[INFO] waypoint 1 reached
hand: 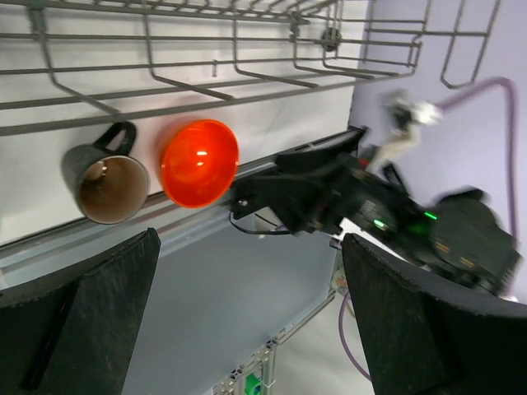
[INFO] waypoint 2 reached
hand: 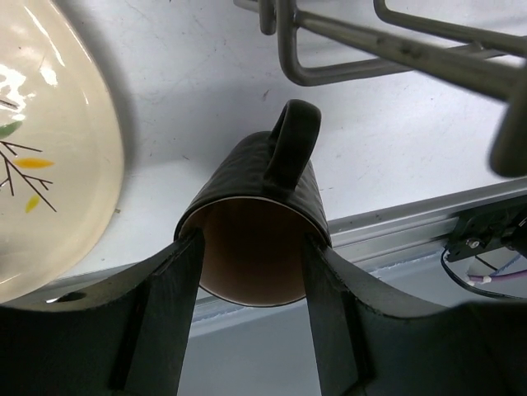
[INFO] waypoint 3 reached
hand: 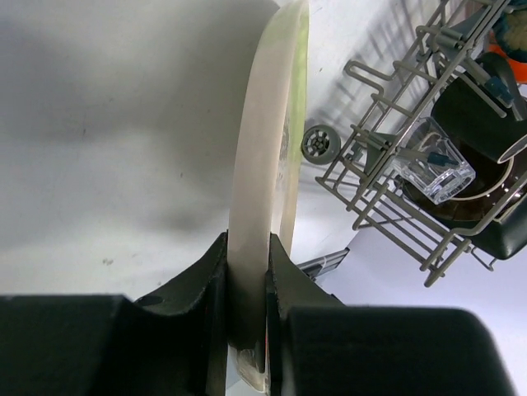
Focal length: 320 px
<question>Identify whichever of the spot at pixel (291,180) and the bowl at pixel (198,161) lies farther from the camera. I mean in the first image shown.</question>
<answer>The bowl at pixel (198,161).</answer>
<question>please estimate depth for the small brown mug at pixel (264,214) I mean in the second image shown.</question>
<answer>Roughly 187 millimetres.</answer>
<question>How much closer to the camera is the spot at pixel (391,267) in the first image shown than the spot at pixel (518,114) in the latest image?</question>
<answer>176 millimetres.</answer>
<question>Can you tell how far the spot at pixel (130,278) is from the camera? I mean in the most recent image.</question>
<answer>Roughly 252 millimetres.</answer>
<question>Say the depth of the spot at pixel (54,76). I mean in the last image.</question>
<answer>Roughly 133 millimetres.</answer>
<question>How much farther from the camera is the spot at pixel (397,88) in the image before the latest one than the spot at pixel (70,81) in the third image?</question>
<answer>73 millimetres.</answer>
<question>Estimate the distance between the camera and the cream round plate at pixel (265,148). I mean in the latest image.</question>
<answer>Roughly 105 millimetres.</answer>
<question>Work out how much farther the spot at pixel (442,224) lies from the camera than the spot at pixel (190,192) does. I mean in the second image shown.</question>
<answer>Roughly 116 millimetres.</answer>
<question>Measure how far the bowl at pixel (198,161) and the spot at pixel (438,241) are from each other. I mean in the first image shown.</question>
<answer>Roughly 290 millimetres.</answer>
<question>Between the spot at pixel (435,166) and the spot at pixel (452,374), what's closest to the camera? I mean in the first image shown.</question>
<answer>The spot at pixel (452,374).</answer>
